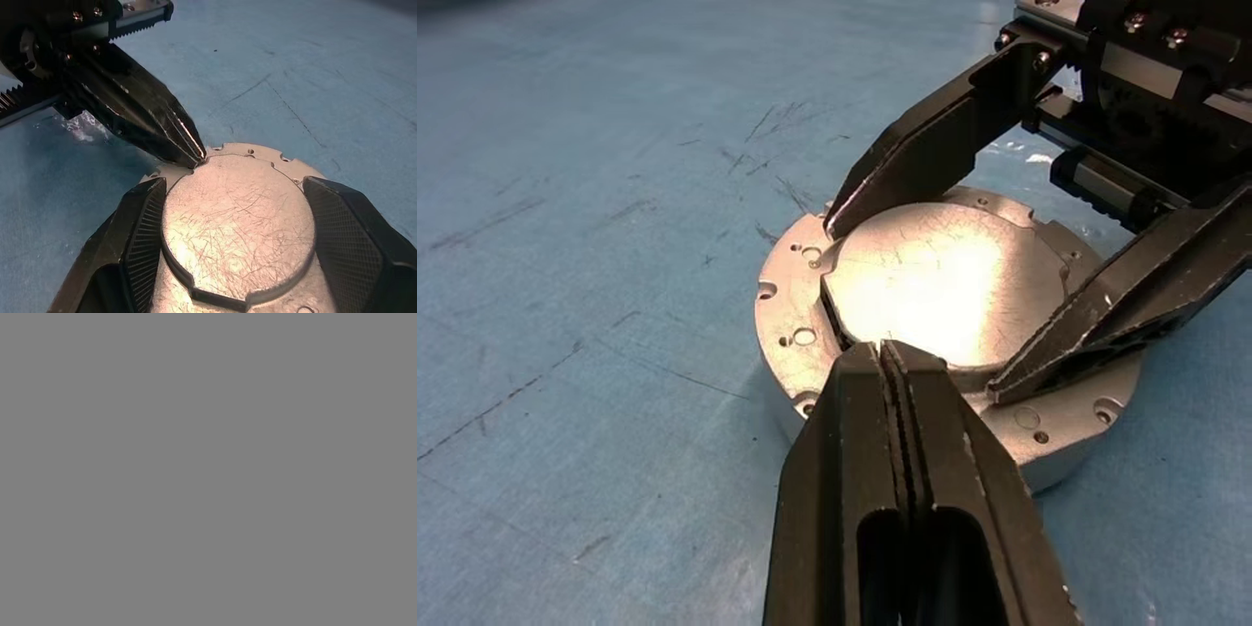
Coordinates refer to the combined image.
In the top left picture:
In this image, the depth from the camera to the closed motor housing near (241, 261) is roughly 3.2 inches.
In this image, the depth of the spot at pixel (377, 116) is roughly 8.4 inches.
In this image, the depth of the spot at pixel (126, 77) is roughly 4.3 inches.
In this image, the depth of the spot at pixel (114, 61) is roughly 4.4 inches.
